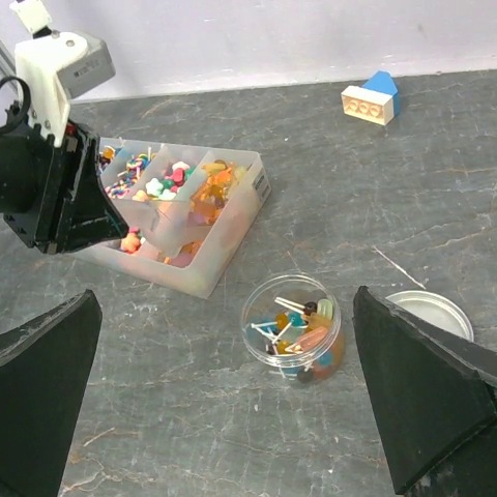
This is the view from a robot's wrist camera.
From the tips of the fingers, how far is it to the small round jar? 25.5 centimetres.
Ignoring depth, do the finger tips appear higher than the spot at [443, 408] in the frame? Yes.
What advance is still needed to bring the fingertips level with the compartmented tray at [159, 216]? 28.0 centimetres.
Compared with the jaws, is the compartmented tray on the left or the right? Left.
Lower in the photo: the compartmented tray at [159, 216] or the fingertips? The fingertips.
